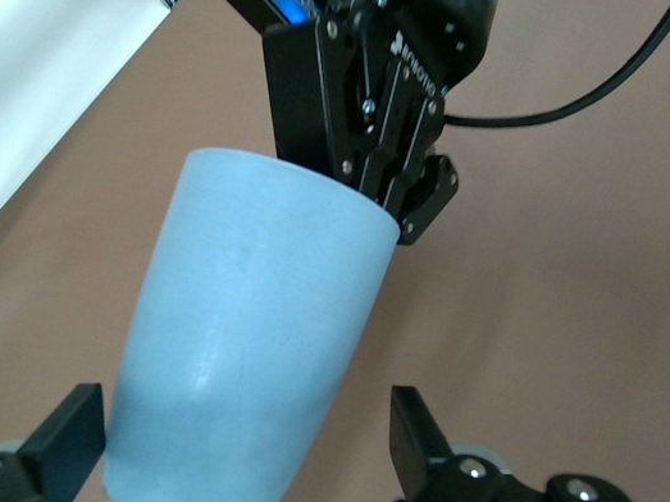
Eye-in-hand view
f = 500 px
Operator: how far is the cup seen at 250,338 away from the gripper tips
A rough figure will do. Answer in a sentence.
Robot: The gap from the gripper tips to the cup seen at 250,338 is around 4 cm.
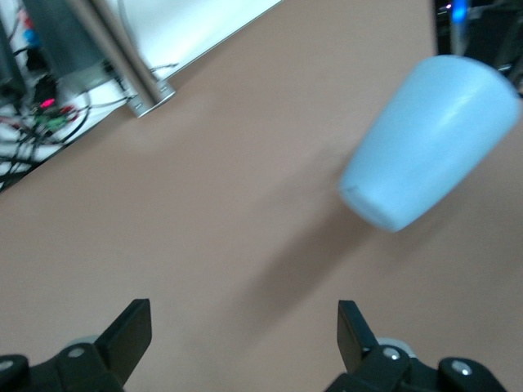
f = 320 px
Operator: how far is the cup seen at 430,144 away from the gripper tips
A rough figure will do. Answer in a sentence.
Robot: The gap from the gripper tips to the cup seen at 430,144 is around 15 cm.
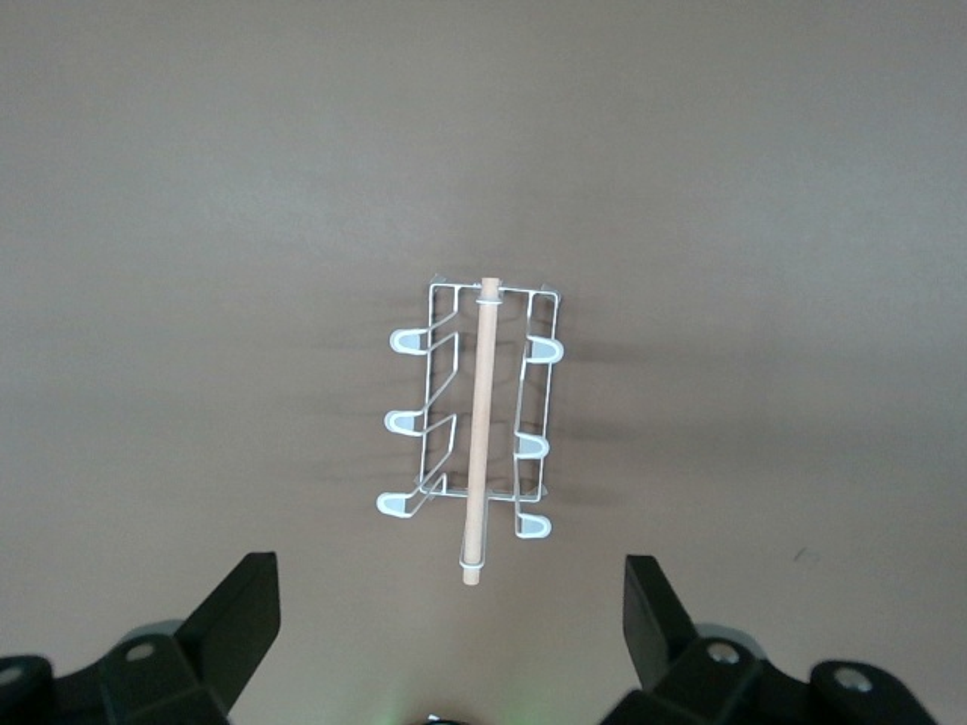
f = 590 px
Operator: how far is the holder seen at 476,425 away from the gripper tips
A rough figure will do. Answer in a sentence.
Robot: The gap from the gripper tips to the holder seen at 476,425 is around 29 cm.
